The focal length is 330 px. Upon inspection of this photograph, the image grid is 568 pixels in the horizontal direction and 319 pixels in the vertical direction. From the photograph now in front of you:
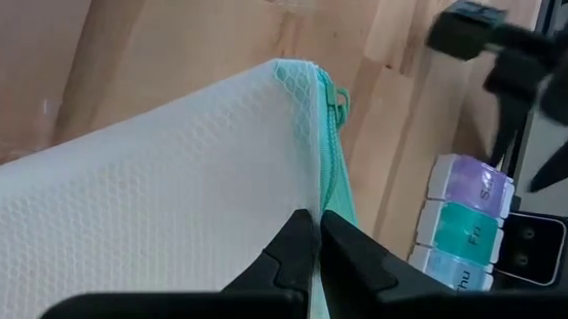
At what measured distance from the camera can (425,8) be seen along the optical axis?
0.249 meters

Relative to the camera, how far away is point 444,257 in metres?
0.215

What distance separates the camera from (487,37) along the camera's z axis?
0.189 metres

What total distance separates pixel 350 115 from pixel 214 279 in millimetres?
133

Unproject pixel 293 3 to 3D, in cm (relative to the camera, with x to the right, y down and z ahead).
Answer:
(0.6, -10.0, 21.6)

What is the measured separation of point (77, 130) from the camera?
0.567 ft

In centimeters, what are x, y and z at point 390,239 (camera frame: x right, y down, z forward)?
(7.4, 5.5, 22.7)

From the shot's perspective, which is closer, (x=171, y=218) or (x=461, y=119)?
(x=171, y=218)

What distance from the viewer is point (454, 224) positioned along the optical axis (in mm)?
214

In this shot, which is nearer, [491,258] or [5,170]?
[5,170]

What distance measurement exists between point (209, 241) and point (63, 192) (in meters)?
0.079

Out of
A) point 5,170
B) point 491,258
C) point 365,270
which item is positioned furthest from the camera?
point 491,258

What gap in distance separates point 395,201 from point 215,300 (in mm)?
214

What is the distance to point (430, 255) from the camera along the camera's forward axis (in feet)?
0.726

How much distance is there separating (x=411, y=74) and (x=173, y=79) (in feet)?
0.537

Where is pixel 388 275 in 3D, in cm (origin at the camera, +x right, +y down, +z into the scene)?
(2.0, 2.2, 6.3)

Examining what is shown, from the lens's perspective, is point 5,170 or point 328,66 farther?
point 328,66

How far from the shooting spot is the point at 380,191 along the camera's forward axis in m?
0.227

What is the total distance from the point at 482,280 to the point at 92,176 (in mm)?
244

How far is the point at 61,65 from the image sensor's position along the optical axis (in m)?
0.173

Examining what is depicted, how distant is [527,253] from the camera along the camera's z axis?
0.713 ft

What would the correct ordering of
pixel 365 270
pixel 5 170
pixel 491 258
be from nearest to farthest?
pixel 365 270 → pixel 5 170 → pixel 491 258

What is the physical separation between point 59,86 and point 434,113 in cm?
23.9
